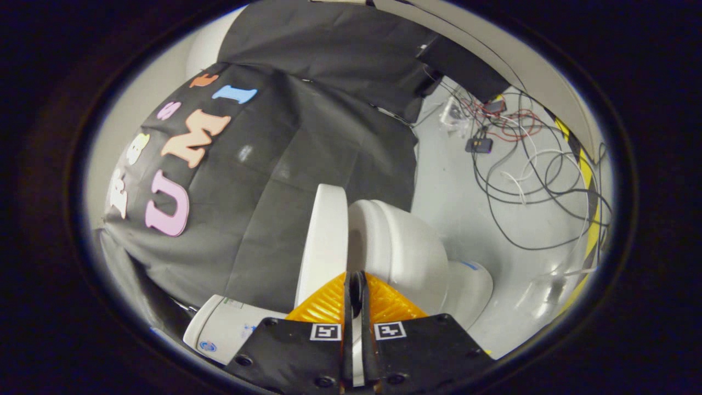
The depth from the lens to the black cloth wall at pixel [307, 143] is 0.767 metres.
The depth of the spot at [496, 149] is 0.405 metres.
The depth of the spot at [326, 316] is 0.075 metres.
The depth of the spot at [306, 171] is 0.727 metres.
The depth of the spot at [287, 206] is 0.665 metres.
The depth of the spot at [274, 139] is 0.710 metres.
